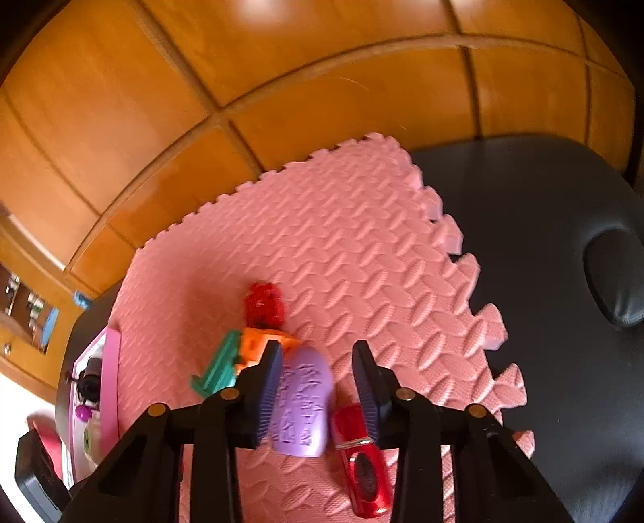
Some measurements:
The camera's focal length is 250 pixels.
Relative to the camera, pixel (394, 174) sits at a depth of 252 mm.
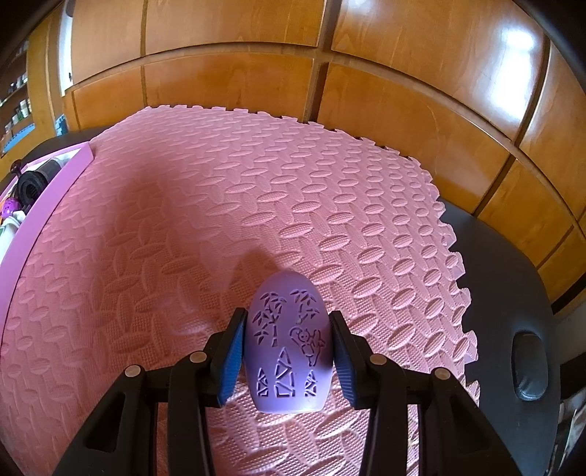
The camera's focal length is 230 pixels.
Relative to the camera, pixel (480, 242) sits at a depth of 240 mm.
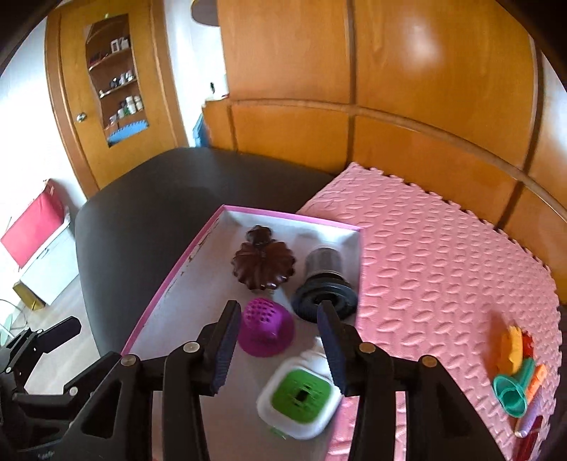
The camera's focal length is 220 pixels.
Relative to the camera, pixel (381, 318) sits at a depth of 197 mm.
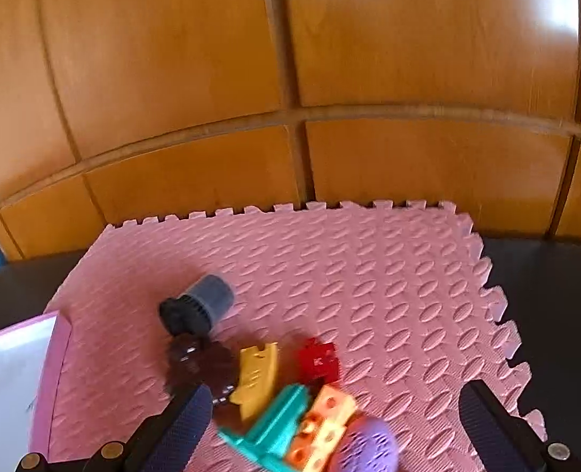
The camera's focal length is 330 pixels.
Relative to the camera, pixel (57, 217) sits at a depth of 554 mm.
